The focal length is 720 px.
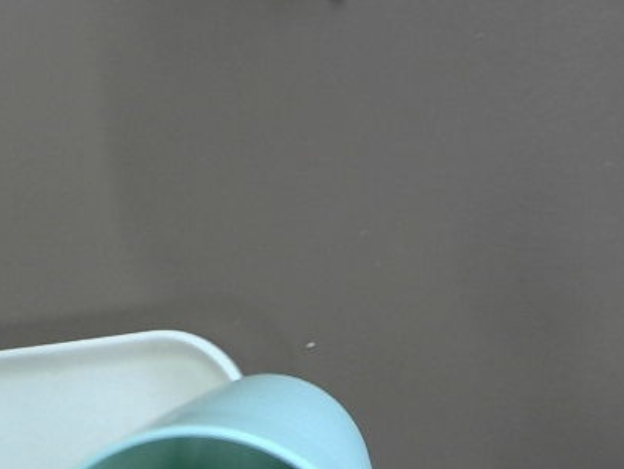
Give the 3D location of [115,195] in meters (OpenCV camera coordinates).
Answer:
(-0.080, -0.016, 0.294)

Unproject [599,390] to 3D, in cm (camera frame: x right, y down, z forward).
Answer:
(9.9, 5.3, 25.1)

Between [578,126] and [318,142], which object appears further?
[318,142]

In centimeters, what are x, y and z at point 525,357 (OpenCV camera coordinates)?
(7.5, 4.3, 25.7)

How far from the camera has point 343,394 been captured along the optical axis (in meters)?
0.275

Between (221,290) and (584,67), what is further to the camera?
(221,290)

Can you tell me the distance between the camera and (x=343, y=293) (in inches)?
10.73

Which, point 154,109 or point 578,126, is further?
point 154,109

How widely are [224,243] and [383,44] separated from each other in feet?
0.321

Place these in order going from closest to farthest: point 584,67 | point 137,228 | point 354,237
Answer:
point 584,67 → point 354,237 → point 137,228

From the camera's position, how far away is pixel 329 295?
0.899 feet

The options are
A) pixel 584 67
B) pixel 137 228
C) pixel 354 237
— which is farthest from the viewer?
pixel 137 228

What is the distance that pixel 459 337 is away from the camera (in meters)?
0.262

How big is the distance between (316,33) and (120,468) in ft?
0.537

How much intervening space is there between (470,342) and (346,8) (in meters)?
0.131

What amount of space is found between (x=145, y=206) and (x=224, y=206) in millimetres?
34

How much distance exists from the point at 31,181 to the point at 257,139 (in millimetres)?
102

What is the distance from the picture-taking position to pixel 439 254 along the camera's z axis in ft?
0.859

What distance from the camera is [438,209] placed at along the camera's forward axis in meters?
0.261

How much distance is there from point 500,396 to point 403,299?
0.048 metres

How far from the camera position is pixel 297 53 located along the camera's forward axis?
270mm

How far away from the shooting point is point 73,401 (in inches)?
11.95

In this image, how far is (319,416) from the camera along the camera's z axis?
0.222m
